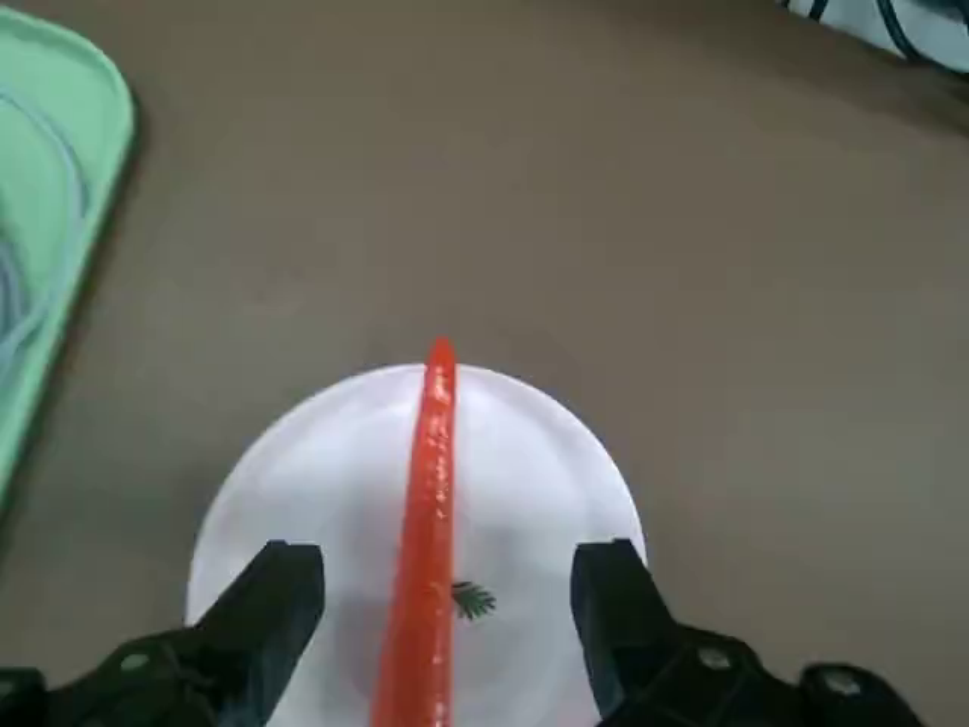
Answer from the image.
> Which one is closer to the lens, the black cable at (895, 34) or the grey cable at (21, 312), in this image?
The grey cable.
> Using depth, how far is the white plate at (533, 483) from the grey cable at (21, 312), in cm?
21.4 cm.
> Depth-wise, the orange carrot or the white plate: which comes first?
The orange carrot.
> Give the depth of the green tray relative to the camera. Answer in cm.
23.8 cm.
